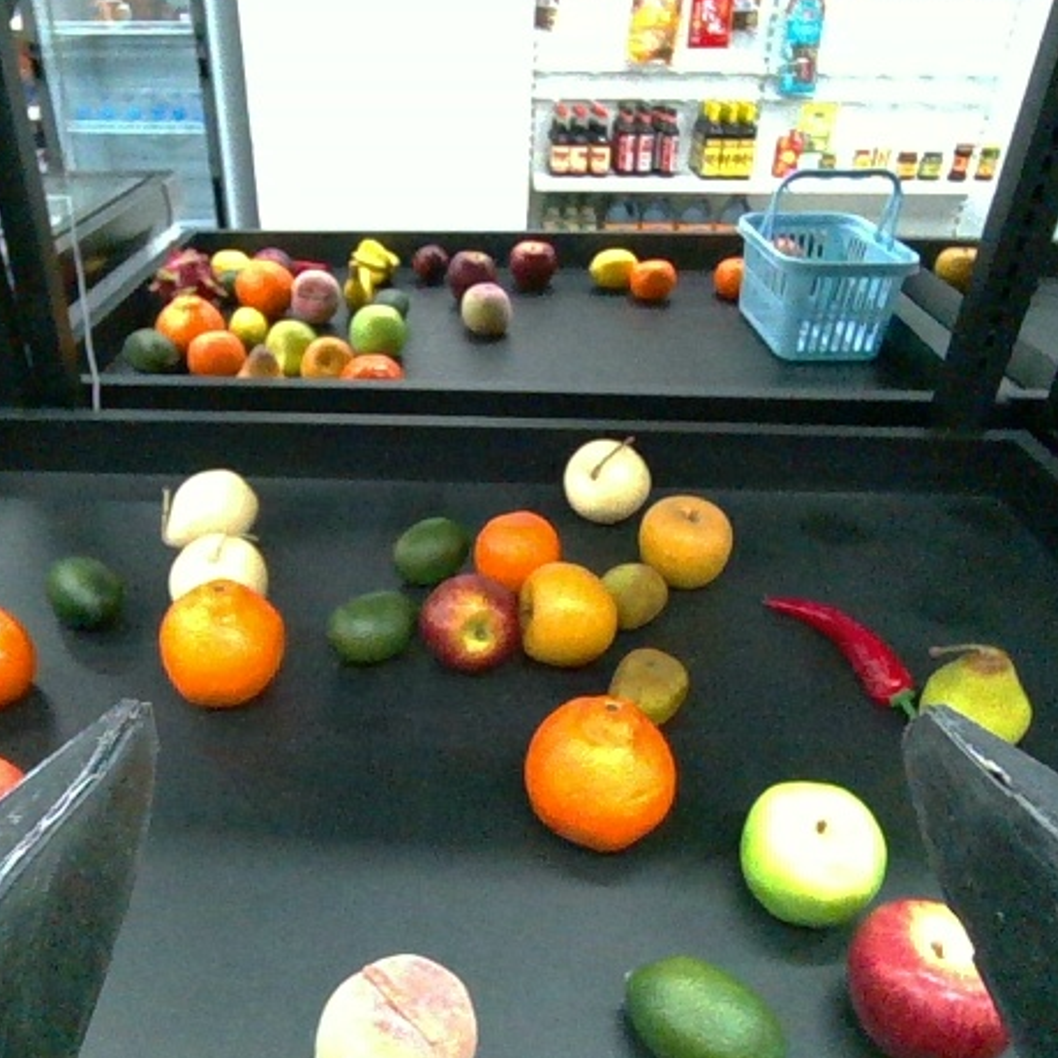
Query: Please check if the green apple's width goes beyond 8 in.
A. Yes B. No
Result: B.
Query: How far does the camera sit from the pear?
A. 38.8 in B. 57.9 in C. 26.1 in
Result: C.
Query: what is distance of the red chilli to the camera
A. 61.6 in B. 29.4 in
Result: B.
